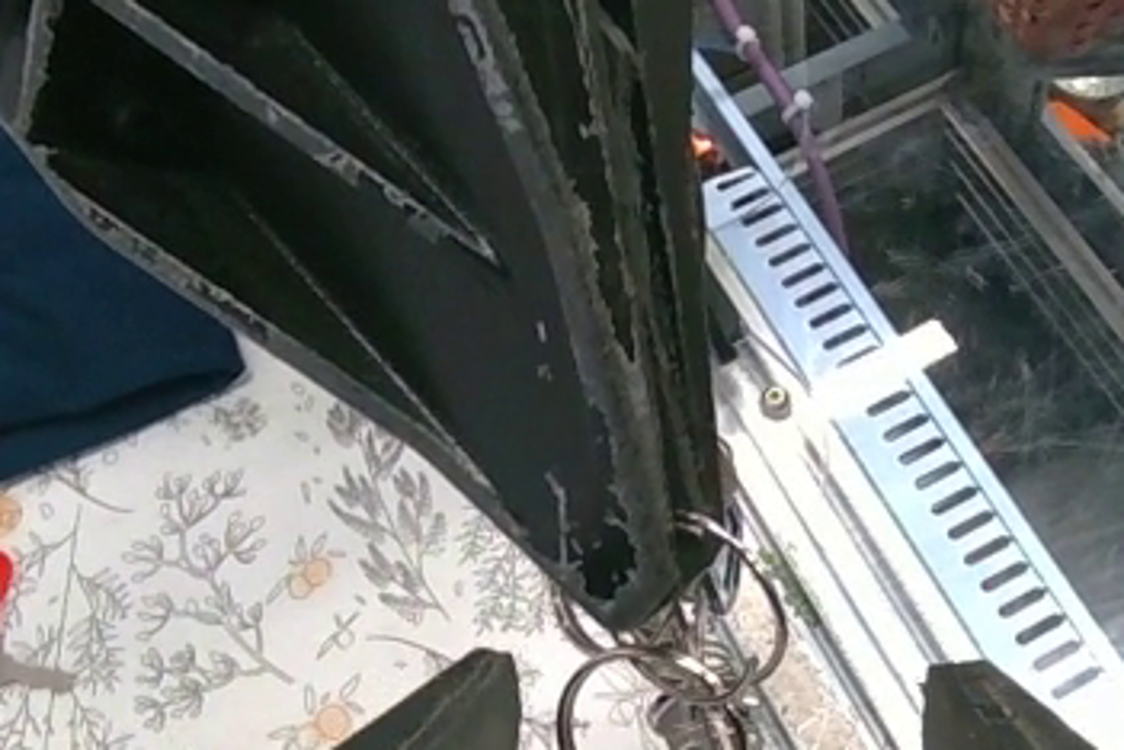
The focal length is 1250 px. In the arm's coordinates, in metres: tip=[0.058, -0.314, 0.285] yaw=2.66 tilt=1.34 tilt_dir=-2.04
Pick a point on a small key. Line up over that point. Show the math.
Small key: pixel (1, 671)
Spot straight below the gripper: (712, 685)
Offset right in the image ≈ -0.287 m
Offset up in the image ≈ 0.106 m
Image right, in the arm's axes = (cos(yaw), sin(yaw)) = (cos(2.66), sin(2.66)) = (-0.886, 0.463)
Image up, in the arm's axes = (-sin(yaw), cos(yaw)) = (-0.463, -0.886)
Move = offset right × image right + offset up × image up = -0.287 × (-0.886, 0.463) + 0.106 × (-0.463, -0.886) = (0.205, -0.227) m
Goal = tip + move = (0.058, -0.314) + (0.205, -0.227) = (0.263, -0.541) m
Length of the move = √(0.205² + (-0.227)²) = 0.306 m
Already lined up (within 0.02 m)? 0.306 ≥ 0.02, so no
